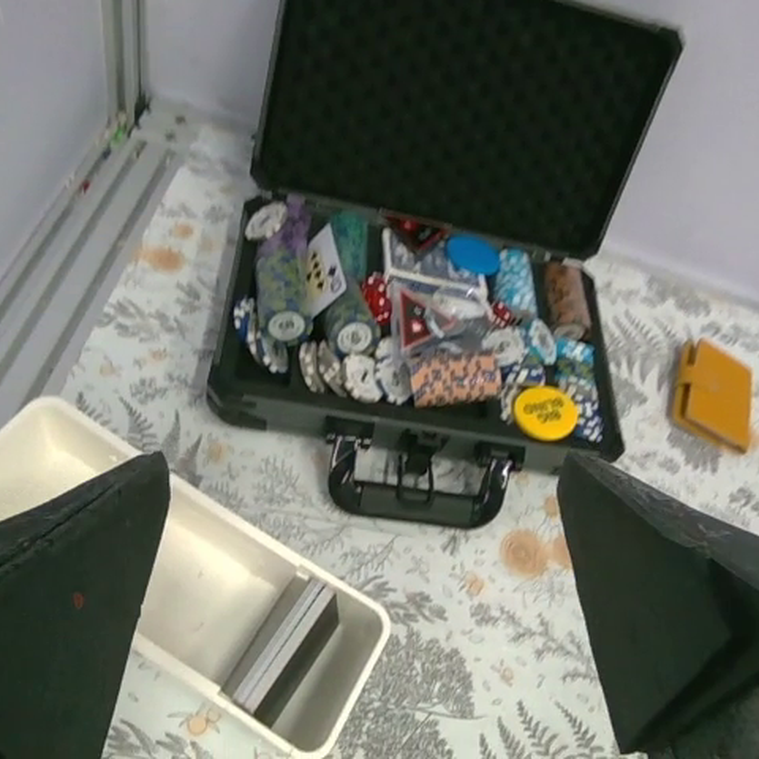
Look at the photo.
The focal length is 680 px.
How far does the TCP still need to travel forward to reach the level of the white tray at 223,573, in inches? Roughly is fine. Number only.
5

how far left-right is the white tray at 223,573 relative to the hand
In inches, please. Roughly is fine. Number only. Use signs: + is right.
-4

